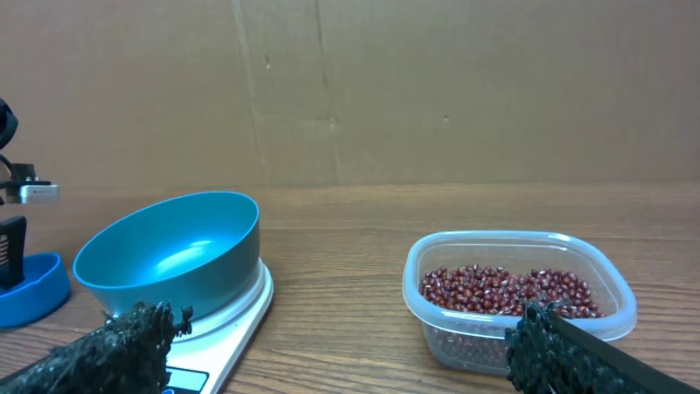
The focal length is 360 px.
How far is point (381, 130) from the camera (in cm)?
60.1
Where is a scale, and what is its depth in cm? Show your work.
Position in the image: (205, 354)
Edge pixels: (199, 318), (245, 348)
Apparent size = sqrt((245 - 199)^2 + (348 - 318)^2) = 55 px
Real size ≈ 4.9 cm
Distance from the camera = focal length * real size / apparent size = 360 * 4.9 / 55 = 32.1 cm
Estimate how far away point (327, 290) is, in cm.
39.4
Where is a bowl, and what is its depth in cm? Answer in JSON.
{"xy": [173, 256], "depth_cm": 40.6}
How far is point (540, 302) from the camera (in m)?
0.281
